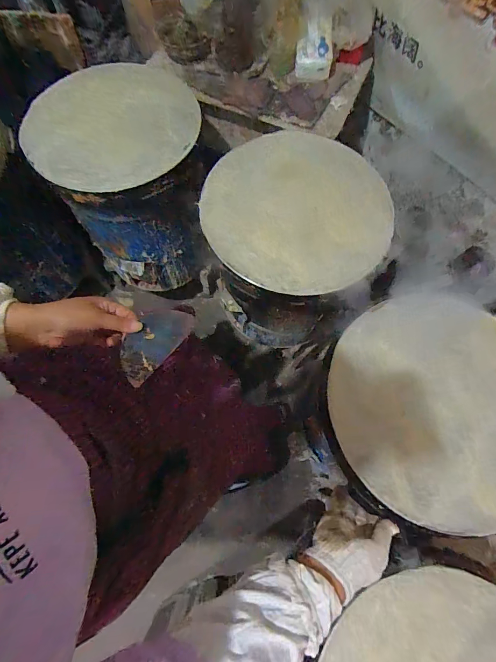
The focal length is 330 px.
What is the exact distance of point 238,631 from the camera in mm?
338

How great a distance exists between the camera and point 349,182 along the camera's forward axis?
2.250ft

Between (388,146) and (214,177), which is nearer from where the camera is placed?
(214,177)

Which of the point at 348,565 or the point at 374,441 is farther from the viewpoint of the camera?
the point at 374,441

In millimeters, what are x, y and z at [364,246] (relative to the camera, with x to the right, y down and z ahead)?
(223, -161, 623)

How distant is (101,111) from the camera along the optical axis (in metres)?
0.75

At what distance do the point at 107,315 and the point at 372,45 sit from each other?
3.310 feet

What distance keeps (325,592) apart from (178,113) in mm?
922

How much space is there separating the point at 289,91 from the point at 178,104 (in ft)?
1.00

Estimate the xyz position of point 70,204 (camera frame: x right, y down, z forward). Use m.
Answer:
(-0.395, -0.282, 0.725)

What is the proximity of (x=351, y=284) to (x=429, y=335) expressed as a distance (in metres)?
0.16

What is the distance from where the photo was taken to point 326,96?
86.1 cm

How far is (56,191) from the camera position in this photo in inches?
27.16

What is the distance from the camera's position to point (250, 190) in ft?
2.22

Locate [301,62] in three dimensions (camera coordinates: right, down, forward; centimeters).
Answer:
(13.7, -69.0, 83.6)

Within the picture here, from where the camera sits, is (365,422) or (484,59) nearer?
(365,422)

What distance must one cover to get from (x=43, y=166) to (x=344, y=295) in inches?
26.84

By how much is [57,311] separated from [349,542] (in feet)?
1.61

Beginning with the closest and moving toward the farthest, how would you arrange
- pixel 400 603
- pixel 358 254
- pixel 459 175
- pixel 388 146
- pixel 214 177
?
pixel 400 603 < pixel 358 254 < pixel 214 177 < pixel 459 175 < pixel 388 146

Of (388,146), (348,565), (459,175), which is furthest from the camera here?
(388,146)

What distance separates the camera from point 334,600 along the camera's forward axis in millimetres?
378

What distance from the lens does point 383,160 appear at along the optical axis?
108.0 cm

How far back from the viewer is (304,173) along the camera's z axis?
0.68 metres
